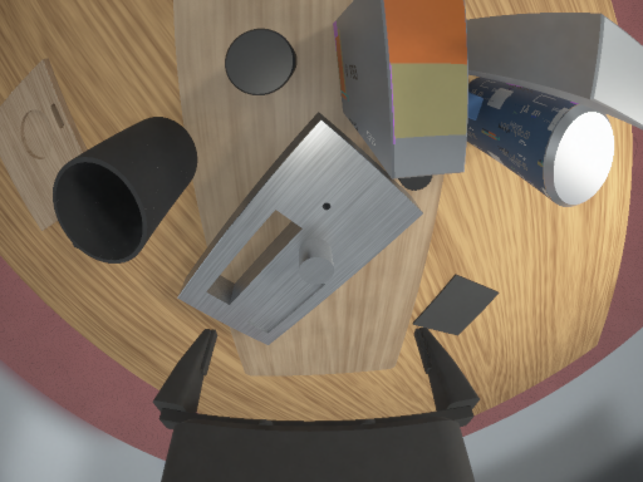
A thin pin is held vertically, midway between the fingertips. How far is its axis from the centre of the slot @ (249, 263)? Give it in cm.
About 7 centimeters
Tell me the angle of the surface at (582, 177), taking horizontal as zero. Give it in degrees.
About 0°
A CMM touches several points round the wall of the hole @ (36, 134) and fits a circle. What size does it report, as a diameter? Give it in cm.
About 5 centimeters
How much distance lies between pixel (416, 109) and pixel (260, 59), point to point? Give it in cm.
About 9 centimeters
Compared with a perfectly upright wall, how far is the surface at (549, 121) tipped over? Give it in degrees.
About 0°
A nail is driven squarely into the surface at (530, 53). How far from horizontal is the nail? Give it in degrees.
About 0°
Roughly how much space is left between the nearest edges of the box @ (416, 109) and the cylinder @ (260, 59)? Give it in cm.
About 3 centimeters
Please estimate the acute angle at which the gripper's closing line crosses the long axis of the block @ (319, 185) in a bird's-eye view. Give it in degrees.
About 49°
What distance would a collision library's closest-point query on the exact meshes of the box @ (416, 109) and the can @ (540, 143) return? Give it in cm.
About 7 centimeters
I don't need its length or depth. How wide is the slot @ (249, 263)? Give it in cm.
About 3 centimeters
